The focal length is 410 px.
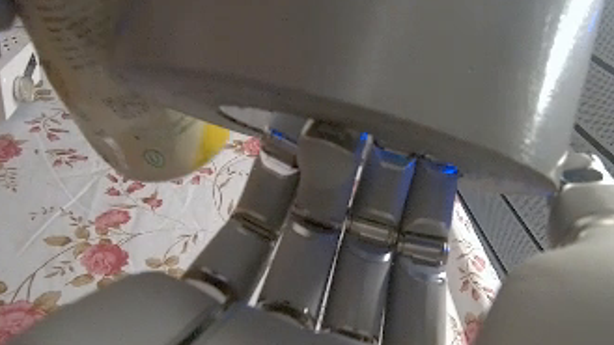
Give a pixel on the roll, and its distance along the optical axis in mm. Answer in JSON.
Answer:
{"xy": [346, 15], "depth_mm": 75}

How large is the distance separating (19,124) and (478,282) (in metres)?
0.746

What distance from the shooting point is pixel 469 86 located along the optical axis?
0.077 metres

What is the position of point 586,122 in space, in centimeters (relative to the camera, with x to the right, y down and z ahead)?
(104.9, -17.7, 144.5)

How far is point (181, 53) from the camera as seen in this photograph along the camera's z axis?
8.6 centimetres

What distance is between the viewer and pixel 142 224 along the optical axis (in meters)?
0.590

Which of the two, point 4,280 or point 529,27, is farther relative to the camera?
point 4,280

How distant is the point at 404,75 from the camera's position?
0.075 meters

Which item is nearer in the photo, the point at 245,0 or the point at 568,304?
the point at 568,304

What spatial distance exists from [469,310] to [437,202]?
1.888 feet

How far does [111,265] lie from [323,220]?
481 millimetres

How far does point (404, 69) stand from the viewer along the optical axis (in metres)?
0.075

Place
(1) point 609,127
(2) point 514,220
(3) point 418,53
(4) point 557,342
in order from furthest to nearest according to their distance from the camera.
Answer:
(2) point 514,220
(1) point 609,127
(3) point 418,53
(4) point 557,342

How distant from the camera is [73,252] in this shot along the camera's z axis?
0.530m

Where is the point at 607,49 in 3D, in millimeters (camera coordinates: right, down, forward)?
(1065, -403, 1387)

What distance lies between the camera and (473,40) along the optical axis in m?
0.076

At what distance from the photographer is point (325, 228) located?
11.5cm

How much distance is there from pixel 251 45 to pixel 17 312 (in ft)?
1.621
